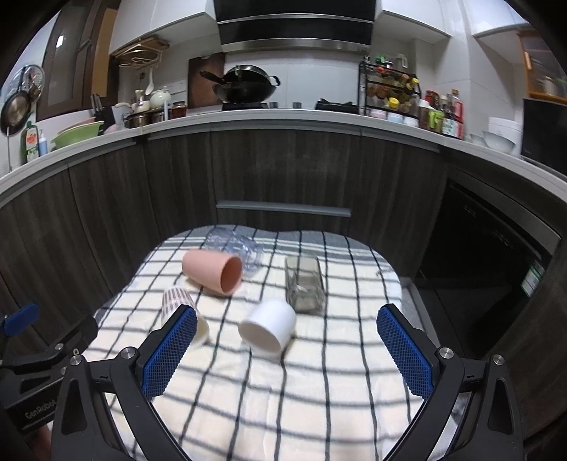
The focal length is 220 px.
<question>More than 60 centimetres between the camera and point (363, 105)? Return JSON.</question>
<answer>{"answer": true}</answer>
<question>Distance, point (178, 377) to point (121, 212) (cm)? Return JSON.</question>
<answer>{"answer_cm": 84.4}</answer>
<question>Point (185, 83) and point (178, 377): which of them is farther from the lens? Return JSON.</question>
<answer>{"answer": "point (185, 83)"}</answer>
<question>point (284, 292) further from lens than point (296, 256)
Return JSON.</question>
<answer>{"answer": false}</answer>
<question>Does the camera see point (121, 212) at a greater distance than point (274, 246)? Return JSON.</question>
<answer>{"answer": true}</answer>
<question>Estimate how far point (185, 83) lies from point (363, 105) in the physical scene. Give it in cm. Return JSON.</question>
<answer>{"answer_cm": 119.0}</answer>
